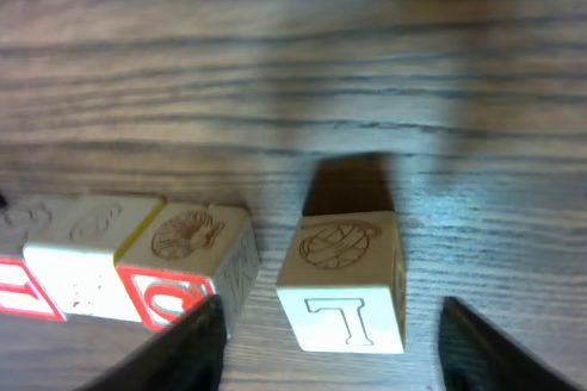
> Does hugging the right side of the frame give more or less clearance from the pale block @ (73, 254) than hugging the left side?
more
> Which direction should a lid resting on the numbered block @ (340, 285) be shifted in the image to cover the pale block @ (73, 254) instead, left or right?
left
